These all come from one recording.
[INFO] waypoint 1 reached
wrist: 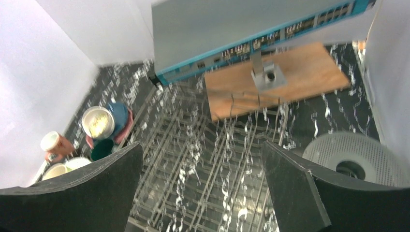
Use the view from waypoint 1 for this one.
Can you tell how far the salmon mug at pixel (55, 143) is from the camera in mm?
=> 726
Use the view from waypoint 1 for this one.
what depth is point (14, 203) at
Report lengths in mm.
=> 49
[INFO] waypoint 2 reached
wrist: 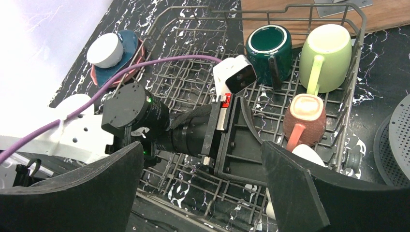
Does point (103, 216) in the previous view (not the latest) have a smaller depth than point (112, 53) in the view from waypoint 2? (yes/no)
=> yes
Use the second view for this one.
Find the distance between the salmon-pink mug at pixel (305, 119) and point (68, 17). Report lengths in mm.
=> 909
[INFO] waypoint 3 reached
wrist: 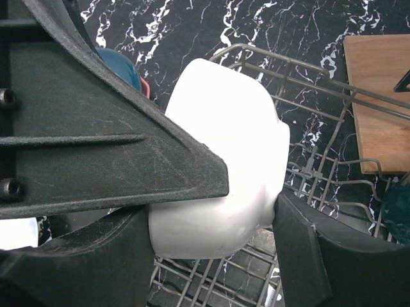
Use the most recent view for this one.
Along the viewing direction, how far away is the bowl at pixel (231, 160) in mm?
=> 109
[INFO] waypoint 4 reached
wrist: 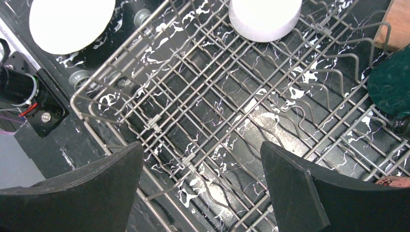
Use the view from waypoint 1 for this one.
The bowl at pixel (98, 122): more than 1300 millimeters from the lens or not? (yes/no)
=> no
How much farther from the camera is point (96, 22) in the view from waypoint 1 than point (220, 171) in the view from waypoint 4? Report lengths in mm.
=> 565
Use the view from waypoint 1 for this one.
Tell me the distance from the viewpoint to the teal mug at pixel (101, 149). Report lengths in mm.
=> 692
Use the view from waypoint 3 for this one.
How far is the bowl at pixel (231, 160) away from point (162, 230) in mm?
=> 40
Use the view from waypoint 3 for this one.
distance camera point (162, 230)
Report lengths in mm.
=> 114
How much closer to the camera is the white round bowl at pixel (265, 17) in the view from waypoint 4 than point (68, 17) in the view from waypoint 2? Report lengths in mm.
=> 500
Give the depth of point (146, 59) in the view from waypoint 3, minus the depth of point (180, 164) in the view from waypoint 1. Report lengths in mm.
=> -174
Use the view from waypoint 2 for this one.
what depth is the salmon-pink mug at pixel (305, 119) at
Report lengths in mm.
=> 297
